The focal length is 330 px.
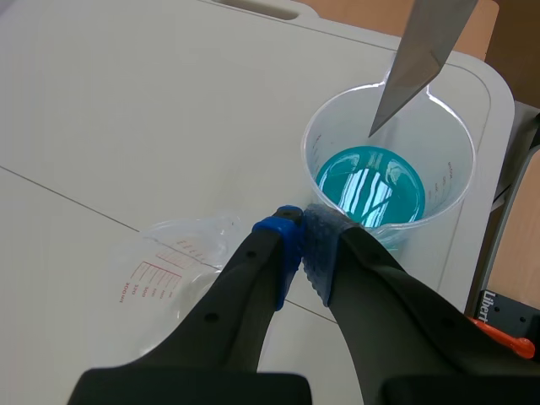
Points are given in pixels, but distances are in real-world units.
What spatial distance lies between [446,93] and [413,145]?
0.364 ft

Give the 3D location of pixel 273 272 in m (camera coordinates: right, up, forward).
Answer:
(0.000, -0.019, 0.099)

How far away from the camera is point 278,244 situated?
10.1 centimetres

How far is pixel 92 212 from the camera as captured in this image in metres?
0.287

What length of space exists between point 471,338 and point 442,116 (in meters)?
0.166

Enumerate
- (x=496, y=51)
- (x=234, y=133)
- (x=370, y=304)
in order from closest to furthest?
1. (x=370, y=304)
2. (x=234, y=133)
3. (x=496, y=51)

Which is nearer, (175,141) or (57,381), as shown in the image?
(57,381)

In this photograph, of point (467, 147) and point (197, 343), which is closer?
point (197, 343)

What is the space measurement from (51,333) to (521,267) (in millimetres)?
530

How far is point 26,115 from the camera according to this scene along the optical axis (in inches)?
13.10

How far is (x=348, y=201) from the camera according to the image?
0.242 metres

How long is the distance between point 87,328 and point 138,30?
30.9 cm

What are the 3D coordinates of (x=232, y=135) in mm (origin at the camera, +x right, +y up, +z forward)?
(-37, 67, 302)

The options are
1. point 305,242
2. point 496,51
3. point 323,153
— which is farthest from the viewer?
point 496,51

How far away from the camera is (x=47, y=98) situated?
0.339 m

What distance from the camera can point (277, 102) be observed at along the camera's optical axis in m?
0.310

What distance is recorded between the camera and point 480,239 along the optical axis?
0.804 ft

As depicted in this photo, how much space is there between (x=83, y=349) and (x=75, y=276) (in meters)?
0.058

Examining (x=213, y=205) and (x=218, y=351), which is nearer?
(x=218, y=351)

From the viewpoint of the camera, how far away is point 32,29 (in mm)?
377

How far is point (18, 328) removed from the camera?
10.12 inches

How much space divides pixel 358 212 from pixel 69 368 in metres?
0.241

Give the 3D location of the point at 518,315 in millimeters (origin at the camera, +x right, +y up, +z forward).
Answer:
(304, -131, 406)
